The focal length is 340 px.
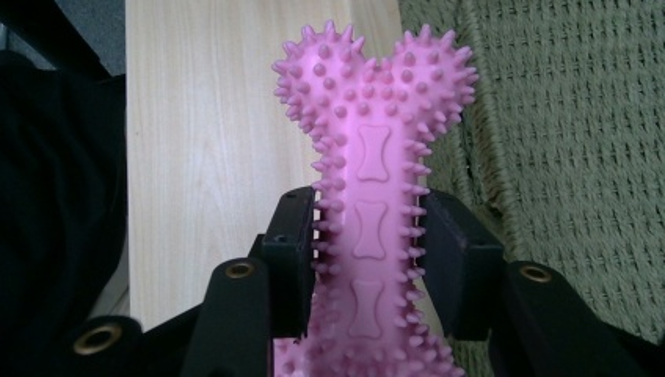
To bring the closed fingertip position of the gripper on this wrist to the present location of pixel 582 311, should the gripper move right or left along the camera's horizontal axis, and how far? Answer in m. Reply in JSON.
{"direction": "right", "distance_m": 0.030}

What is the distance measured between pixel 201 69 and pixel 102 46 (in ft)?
3.354

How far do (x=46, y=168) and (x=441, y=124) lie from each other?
1.286ft

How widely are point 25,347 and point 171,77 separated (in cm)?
28.2

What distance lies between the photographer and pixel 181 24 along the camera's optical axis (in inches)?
12.04

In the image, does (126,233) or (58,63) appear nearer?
(126,233)

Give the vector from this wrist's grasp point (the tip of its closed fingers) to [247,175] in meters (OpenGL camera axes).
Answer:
(-0.078, 0.017, -0.165)

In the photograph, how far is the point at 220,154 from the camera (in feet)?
0.924

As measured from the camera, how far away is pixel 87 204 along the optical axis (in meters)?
0.332

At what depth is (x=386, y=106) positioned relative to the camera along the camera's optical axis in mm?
78

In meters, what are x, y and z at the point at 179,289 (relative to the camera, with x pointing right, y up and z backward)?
(-0.119, -0.079, -0.264)

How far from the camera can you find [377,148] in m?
0.077

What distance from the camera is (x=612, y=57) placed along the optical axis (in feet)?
0.889

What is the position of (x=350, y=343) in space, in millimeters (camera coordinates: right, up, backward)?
(4, -33, -73)

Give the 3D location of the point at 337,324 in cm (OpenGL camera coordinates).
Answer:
(0.1, -3.0, -7.4)

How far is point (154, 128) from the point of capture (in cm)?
28.9

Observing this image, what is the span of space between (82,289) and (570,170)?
0.443 m

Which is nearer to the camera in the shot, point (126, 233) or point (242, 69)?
point (242, 69)

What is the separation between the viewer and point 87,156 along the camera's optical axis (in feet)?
1.139

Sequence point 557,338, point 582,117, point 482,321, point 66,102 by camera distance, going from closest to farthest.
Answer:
1. point 557,338
2. point 482,321
3. point 582,117
4. point 66,102

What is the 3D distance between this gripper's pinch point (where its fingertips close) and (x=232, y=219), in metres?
0.183

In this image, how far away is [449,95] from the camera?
7.8 cm

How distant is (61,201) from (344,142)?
0.361 m

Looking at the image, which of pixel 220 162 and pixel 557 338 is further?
pixel 220 162

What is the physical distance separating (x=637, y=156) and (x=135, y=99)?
0.407m

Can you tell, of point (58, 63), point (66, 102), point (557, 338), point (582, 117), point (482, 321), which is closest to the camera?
point (557, 338)

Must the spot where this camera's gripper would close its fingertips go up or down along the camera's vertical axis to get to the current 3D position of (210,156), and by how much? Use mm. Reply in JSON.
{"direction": "up", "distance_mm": 33}
